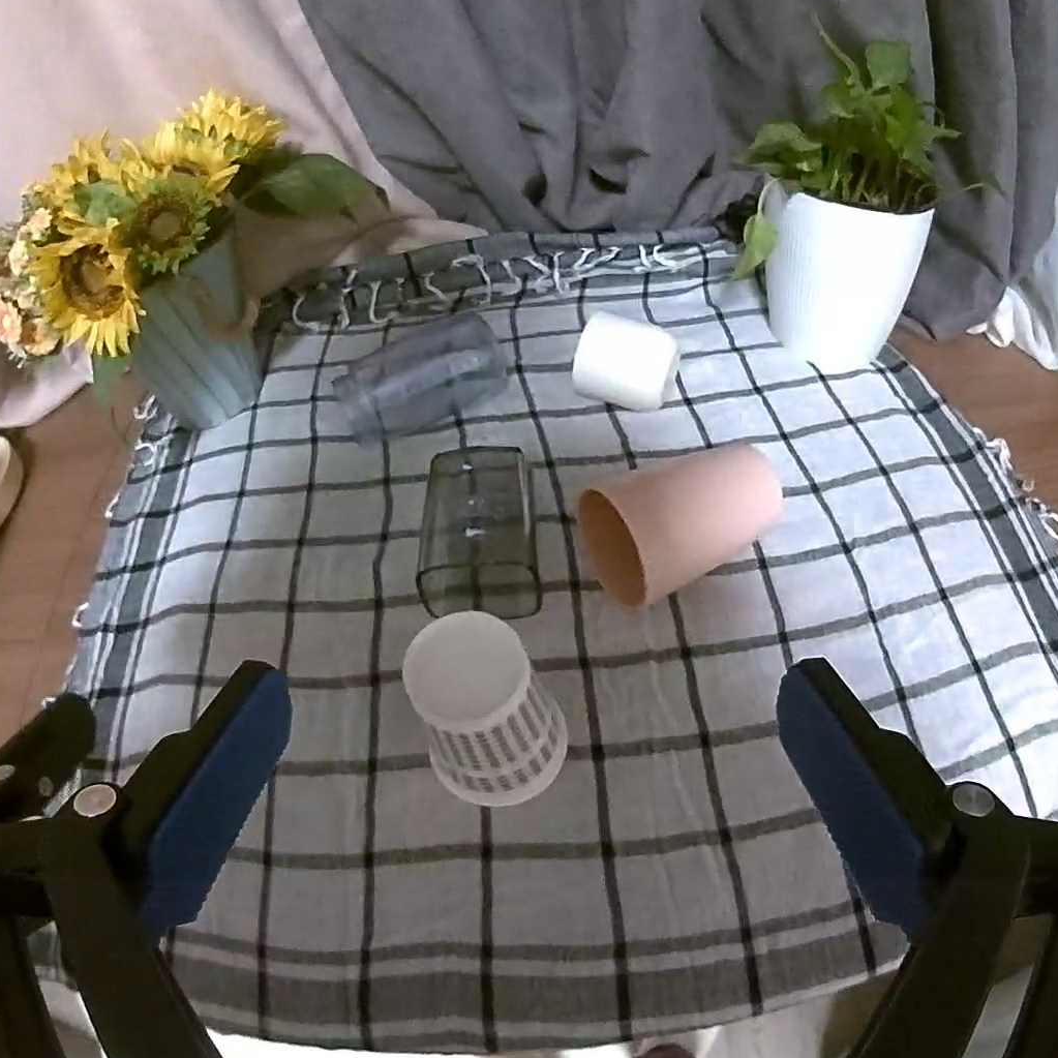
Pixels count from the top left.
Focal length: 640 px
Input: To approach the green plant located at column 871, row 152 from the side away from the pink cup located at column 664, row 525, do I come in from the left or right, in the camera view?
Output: right
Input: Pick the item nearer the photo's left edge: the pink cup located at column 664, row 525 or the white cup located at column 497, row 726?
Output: the white cup
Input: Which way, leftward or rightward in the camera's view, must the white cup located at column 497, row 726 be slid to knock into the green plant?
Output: rightward
